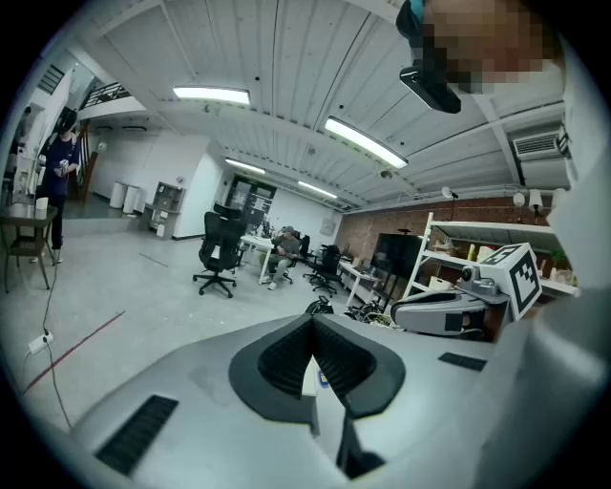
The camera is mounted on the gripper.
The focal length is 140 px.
1. Along the camera's viewing axis, how much farther is pixel x=389, y=206 than pixel x=376, y=122? Use centimeters.
From the viewpoint, pixel x=389, y=206 is farther than pixel x=376, y=122 by approximately 173 cm.
2. Which object lies further away from the lens, pixel x=387, y=265 or pixel x=234, y=240?
When pixel x=387, y=265 and pixel x=234, y=240 are compared by camera distance, the farther is pixel x=387, y=265.
3. Looking at this photo, what's the depth of pixel x=382, y=253? Use centimeters.
The camera's distance to pixel x=382, y=253 comes out to 253 cm.
4. camera to pixel x=331, y=161 distance pls
Use centimeters.
The depth of pixel x=331, y=161 is 282 cm.
